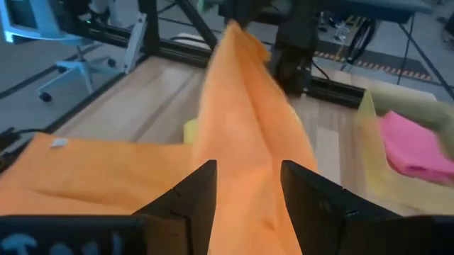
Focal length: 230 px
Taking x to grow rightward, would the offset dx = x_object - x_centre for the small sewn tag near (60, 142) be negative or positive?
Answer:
Negative
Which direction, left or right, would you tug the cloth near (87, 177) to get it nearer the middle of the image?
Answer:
Right
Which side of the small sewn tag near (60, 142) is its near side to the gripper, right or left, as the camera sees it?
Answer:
Right
